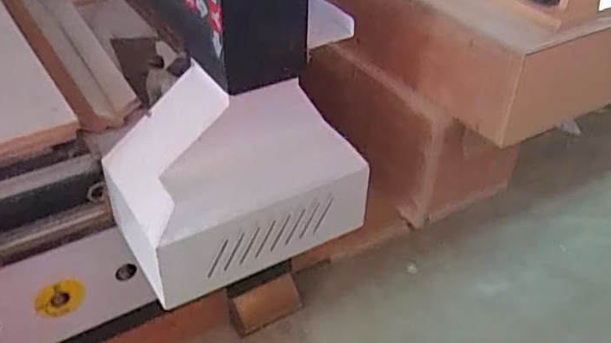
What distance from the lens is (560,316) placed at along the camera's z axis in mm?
1727

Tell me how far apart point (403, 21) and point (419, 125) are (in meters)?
0.221

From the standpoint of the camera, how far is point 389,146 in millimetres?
1418

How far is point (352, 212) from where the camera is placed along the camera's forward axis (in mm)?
1141

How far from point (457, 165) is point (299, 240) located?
410mm

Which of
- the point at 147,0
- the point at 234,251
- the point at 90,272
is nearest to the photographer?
the point at 234,251

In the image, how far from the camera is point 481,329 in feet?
5.707

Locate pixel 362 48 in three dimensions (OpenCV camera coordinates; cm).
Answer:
(12.4, -26.8, 135.6)

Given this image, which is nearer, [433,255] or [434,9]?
[434,9]

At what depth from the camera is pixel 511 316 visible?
174.5 cm

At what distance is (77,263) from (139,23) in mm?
628

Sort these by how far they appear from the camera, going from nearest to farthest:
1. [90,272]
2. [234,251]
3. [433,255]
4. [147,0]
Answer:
1. [234,251]
2. [147,0]
3. [90,272]
4. [433,255]

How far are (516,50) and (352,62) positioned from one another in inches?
14.83

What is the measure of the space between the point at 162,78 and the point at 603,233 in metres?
1.446

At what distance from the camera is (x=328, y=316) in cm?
194.2

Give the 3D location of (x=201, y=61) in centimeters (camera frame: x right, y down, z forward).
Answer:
(-19.2, -20.2, 113.7)

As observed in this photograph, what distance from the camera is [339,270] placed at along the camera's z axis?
2035 millimetres

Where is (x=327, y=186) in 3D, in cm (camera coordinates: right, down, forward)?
(3.8, 2.7, 110.4)

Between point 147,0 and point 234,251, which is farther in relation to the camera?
point 147,0

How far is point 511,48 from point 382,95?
323 mm

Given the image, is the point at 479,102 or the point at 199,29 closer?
the point at 199,29

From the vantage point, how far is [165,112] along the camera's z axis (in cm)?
111.2

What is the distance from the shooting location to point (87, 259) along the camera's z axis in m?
1.344
